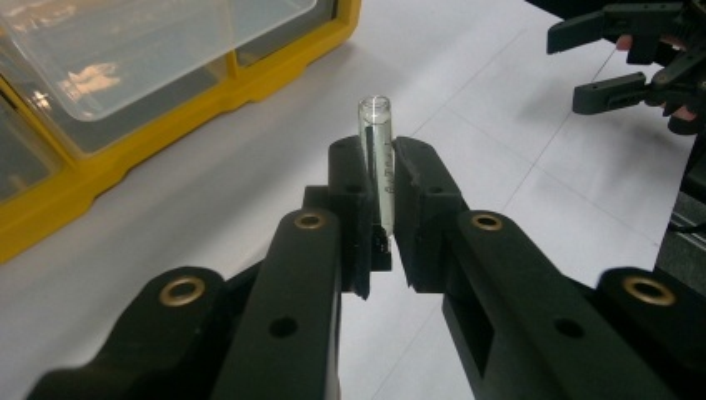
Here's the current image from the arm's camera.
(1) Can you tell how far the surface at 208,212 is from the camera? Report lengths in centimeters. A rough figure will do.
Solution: 24 cm
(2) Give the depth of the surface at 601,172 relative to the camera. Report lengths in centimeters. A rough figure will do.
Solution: 31 cm
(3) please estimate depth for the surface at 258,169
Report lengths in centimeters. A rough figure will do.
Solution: 26 cm
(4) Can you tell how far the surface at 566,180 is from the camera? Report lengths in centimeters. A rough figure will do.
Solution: 30 cm
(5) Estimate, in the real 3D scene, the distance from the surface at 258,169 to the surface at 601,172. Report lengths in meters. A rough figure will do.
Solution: 0.29 m
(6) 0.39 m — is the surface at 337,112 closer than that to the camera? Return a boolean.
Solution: true
